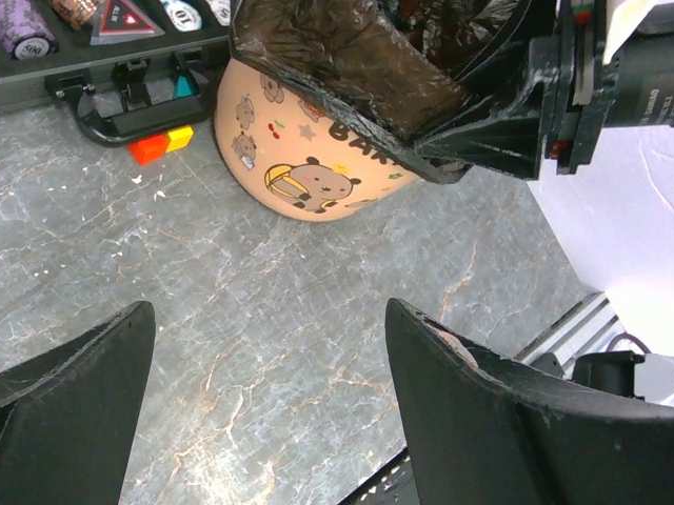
1. left or right to line up w/ the bin located at 304,158?
Confirmed: right.
2. how far ahead of the gripper tips is the bin located at 304,158 along its axis
8.9 in or so.
